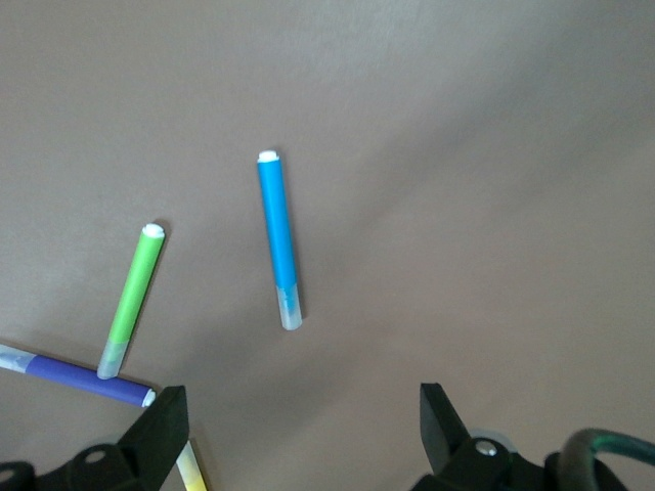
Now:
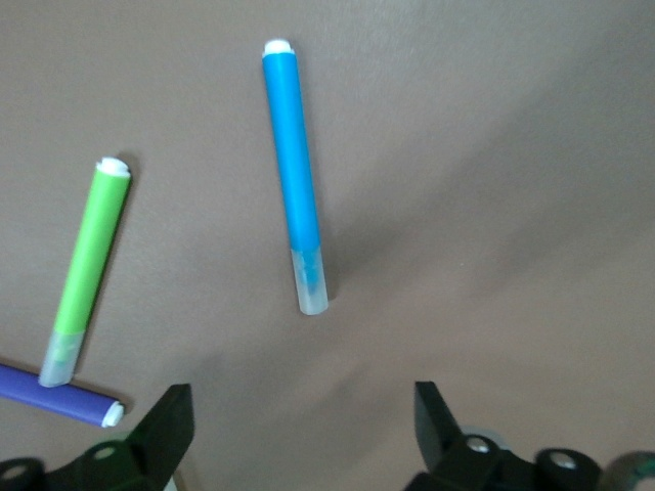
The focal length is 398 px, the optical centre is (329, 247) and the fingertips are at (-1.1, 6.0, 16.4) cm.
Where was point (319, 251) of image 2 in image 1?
[296, 287]
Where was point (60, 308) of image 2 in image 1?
[113, 326]
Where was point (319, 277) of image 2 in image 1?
[296, 305]
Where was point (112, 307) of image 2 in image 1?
[149, 322]
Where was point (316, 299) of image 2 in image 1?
[294, 319]
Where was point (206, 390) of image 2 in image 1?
[214, 381]
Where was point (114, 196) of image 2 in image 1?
[153, 250]
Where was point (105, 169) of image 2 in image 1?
[148, 232]
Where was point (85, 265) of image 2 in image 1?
[133, 296]
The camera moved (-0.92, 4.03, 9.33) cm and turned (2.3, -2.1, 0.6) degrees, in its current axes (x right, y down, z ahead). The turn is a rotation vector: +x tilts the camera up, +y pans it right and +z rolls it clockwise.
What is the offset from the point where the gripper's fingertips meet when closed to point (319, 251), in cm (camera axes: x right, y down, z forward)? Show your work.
In image 1: (296, 287)
Lens distortion: small
Corrected for the turn = (296, 287) rotated by (-2.3, 2.1, -0.6) degrees = (311, 303)
Shift in y = 303 − 251 = 52 px
Pixels from centre = 303 − 247 = 56 px
Depth = (focal length × move down − pixels from centre × move ahead) ÷ shift = (398 × 4.03 − 56 × 9.33) ÷ 52 = (1603.94 − 522.48) ÷ 52 = 1081.46 ÷ 52 = 20.8 cm
Right of the camera = (x − centre x) × depth ÷ focal length = (319 − 329) × 20.8 ÷ 398 = -0.5 cm
Down from the camera = (y − centre y) × depth ÷ focal length = (251 − 247) × 20.8 ÷ 398 = 0.2 cm
From the fingertips = (right, down, depth) − fingertips = (-0.5, 0.2, 20.8) − (-1.1, 6.0, 16.4) = (0.6, -5.8, 4.4) cm
Would the fingertips close on that exact spot? no
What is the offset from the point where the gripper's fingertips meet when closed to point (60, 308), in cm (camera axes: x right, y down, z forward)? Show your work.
In image 1: (113, 326)
Lens distortion: small
Corrected for the turn = (113, 326) rotated by (-2.3, 2.1, -0.6) degrees = (131, 343)
Shift in x = 131 − 60 = 71 px
Pixels from centre = 131 − 329 = -198 px
Depth = (focal length × move right − pixels from centre × move ahead) ÷ shift = (398 × (-0.92) − (-198) × 9.33) ÷ 71 = (-366.16 − (-1847.34)) ÷ 71 = 1481.18 ÷ 71 = 20.9 cm
Right of the camera ≈ -14.4 cm
Down from the camera ≈ 3.3 cm
From the fingertips = (right, down, depth) − fingertips = (-14.4, 3.3, 20.9) − (-1.1, 6.0, 16.4) = (-13.3, -2.7, 4.5) cm
Would the fingertips close on that exact spot? no
